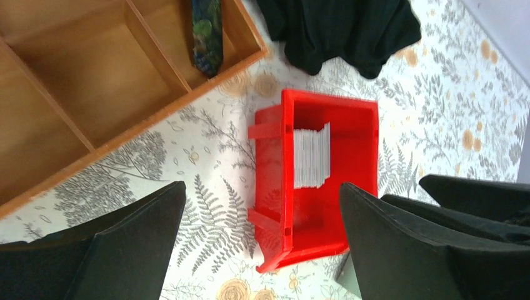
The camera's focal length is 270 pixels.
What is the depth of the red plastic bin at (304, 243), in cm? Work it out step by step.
Physical size ≈ 12.9 cm
Edge pixels: (255, 180), (376, 180)
Apparent size = 376 - 255 = 121 px
Depth = focal length × physical size / apparent size = 270 × 12.9 / 121 = 28.8 cm
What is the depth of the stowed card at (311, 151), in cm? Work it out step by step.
Physical size ≈ 5.4 cm
Edge pixels: (311, 130), (312, 187)
Apparent size = √((312 - 311)² + (187 - 130)²) = 57 px
Depth = focal length × physical size / apparent size = 270 × 5.4 / 57 = 25.6 cm
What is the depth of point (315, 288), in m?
0.347
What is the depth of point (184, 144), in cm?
26.6
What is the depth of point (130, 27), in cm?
23.1
